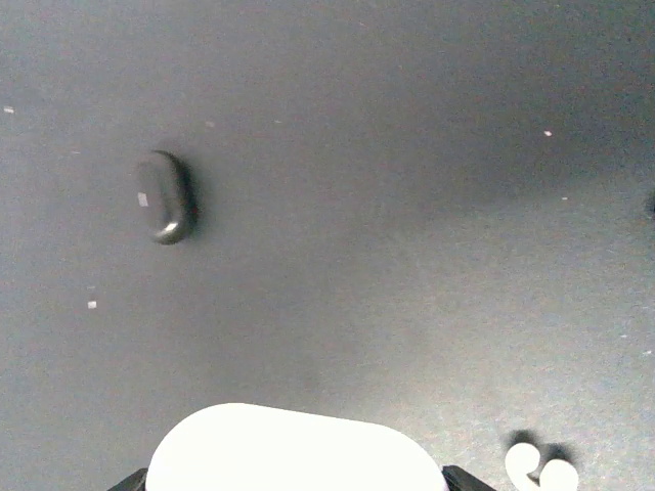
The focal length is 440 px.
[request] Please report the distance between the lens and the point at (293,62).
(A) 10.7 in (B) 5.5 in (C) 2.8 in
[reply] (A)
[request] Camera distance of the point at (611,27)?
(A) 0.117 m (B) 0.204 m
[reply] (B)
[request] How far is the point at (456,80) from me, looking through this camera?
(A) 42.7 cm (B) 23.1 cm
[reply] (B)
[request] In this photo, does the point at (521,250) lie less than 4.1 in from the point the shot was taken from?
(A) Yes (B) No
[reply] (B)
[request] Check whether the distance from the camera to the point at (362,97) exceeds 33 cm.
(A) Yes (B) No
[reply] (B)
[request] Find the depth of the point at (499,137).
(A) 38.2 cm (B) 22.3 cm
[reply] (B)
